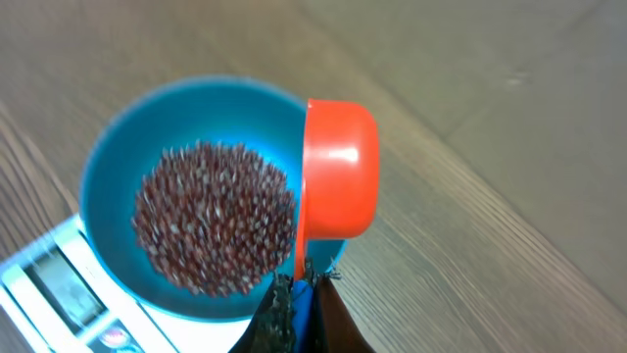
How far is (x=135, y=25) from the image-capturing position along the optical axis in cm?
37.3

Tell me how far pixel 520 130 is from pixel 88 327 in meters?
0.438

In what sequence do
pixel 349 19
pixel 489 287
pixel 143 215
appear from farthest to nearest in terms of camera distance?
pixel 349 19, pixel 489 287, pixel 143 215

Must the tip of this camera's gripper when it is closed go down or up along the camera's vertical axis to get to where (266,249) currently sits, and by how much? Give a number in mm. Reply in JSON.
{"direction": "down", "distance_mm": 22}

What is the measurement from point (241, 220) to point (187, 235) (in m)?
0.040

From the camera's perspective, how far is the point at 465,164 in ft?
1.355

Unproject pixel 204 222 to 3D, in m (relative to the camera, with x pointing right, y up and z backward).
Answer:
(-0.078, -0.034, -0.231)

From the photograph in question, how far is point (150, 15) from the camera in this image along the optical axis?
0.387 metres

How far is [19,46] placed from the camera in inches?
12.63

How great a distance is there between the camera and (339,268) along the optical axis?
0.305 meters

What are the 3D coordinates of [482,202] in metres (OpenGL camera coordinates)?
(0.212, -0.034, -0.391)

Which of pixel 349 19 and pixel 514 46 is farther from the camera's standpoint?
pixel 349 19

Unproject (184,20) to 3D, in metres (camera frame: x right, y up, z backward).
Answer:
(-0.160, 0.196, -0.398)

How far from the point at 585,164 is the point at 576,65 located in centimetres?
10.4

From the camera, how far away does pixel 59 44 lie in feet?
1.096

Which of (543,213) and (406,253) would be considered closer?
(406,253)

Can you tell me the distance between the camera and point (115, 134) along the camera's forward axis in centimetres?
20.3

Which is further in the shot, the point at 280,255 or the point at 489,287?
the point at 489,287

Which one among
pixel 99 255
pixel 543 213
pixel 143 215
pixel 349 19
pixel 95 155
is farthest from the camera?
pixel 349 19

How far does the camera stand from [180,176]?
0.246 metres

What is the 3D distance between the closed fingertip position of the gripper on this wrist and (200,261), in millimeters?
153

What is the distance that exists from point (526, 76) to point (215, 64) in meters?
0.340

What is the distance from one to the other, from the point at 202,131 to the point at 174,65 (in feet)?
0.486

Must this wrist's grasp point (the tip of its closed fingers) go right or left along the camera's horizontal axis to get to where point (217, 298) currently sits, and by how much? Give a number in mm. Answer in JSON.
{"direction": "left", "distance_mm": 65}

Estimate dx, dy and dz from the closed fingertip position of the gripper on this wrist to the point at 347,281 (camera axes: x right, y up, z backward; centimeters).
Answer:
(3.4, -6.6, -20.6)

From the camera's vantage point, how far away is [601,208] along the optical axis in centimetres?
33.5

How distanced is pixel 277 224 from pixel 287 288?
177 millimetres
